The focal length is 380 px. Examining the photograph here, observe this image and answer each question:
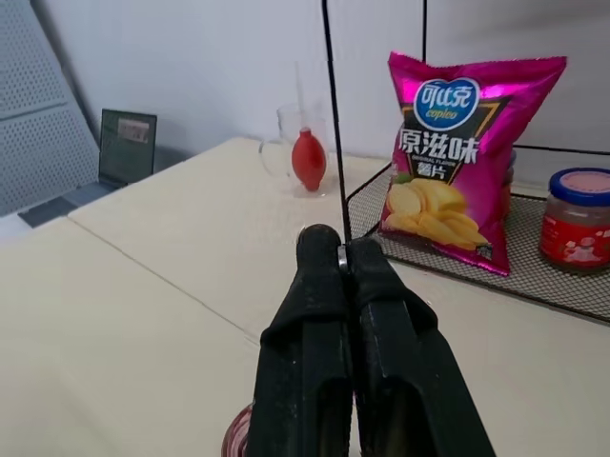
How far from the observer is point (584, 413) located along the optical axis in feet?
0.77

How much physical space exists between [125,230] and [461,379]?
1.806ft

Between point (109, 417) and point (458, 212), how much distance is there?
0.33 m

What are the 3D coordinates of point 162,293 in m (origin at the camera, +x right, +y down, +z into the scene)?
(-0.148, 0.068, 0.399)

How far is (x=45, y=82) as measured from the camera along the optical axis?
4.033 ft

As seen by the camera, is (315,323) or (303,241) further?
(303,241)

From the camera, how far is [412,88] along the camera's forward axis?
12.79 inches

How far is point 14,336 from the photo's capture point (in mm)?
366

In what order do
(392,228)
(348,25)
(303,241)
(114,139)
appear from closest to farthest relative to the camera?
(303,241), (392,228), (348,25), (114,139)

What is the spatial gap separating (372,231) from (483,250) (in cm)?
12.8

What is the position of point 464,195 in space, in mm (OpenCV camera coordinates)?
(138, -29, 318)

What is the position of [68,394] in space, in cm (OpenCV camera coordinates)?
(-18.9, 13.3, 30.0)

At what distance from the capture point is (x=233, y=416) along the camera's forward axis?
0.27 metres

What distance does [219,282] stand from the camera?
40.2 cm

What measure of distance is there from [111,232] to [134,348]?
0.856 feet

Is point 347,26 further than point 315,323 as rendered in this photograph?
Yes

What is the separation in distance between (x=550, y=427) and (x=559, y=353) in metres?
0.06

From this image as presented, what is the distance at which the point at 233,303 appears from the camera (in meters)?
0.37

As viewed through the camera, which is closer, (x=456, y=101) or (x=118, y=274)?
(x=456, y=101)

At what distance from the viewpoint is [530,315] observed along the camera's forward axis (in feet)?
1.00

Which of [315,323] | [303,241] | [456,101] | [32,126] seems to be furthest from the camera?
[32,126]

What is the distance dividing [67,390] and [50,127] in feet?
4.16

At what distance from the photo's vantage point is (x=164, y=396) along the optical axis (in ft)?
0.94
